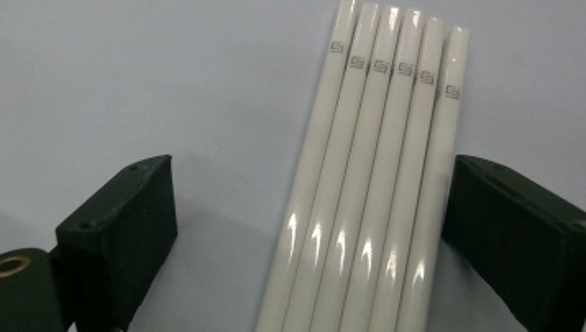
What is the distance between the camera and the spot at pixel (50,114)? Around 11.8 centimeters
Checking: how far is the chopsticks located at (370,204) from the spot at pixel (489,132)? Around 5.3 centimeters
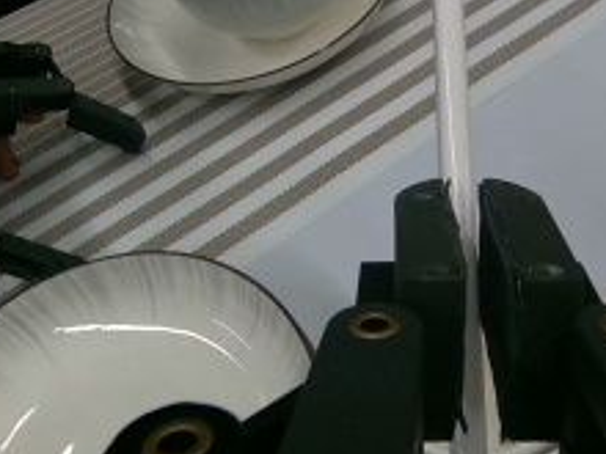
What is the distance between the camera and the thin white chopstick located at (447,45)? Around 11.8 centimeters
Checking: how far is the thin white chopstick located at (447,45) from the spot at pixel (122,323)? Around 21.0 centimeters
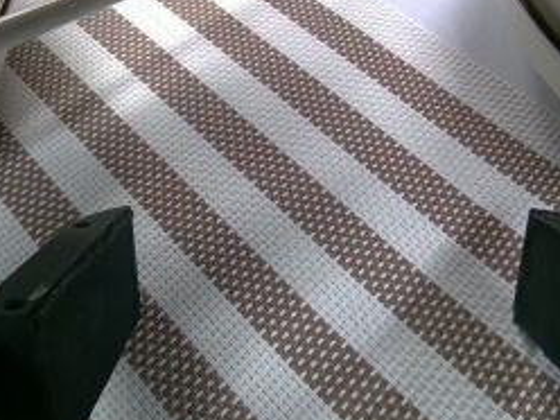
What is the distance between the camera and the placemat located at (315,165)? Around 11.7 centimeters
Checking: how far is the chopstick located at (10,30) from the spot at pixel (195,62)? Around 5.2 centimeters
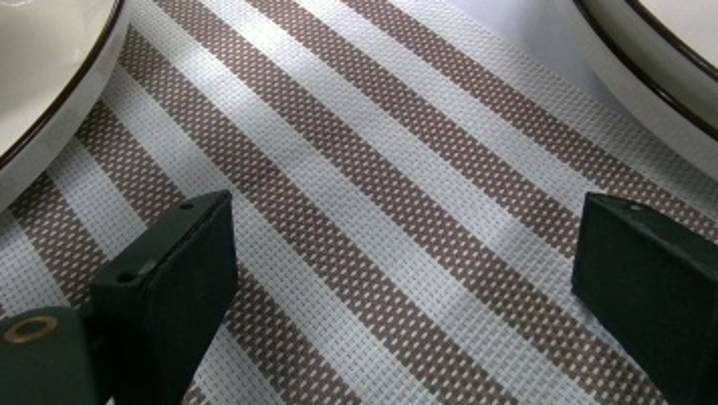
What is the distance between the camera and the spot at pixel (597,150)? Around 11.7 centimeters
Checking: how far is the striped mat located at (374,202) from the spot at pixel (339,343)? Around 3.5 centimeters
